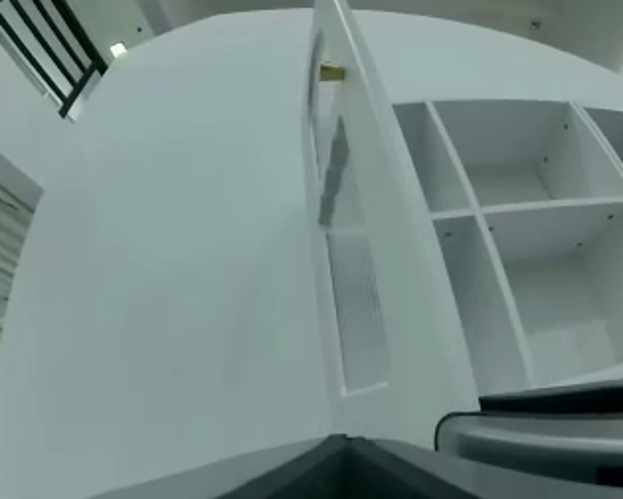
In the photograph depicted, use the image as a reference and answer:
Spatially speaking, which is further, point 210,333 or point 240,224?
point 240,224

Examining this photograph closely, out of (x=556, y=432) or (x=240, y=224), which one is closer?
(x=556, y=432)

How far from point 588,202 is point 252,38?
1720 mm

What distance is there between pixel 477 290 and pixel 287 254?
0.470 metres

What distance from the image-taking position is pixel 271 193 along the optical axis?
2.925 feet

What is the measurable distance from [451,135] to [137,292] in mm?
971

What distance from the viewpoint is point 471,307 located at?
518 mm

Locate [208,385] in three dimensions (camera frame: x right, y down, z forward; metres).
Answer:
(-0.253, 0.318, 0.658)

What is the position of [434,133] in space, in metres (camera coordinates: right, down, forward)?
(0.256, -0.254, 0.598)

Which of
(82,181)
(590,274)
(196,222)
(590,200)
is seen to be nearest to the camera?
(590,200)

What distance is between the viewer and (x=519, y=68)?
41.88 inches

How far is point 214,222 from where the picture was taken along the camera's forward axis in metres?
0.881

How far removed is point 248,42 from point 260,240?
128.9 cm

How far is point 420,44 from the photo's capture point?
1221 mm

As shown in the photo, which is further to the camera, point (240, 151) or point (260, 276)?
point (240, 151)

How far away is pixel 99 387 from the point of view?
710 millimetres

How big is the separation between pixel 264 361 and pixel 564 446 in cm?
66.6

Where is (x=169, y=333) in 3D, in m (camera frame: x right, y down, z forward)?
(-0.381, 0.214, 0.742)

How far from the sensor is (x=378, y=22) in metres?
1.397

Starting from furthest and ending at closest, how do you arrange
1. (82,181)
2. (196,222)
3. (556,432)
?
(82,181) → (196,222) → (556,432)

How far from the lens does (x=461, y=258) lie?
1.784 ft

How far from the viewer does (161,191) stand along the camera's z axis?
1.003 meters

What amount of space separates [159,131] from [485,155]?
1228 mm
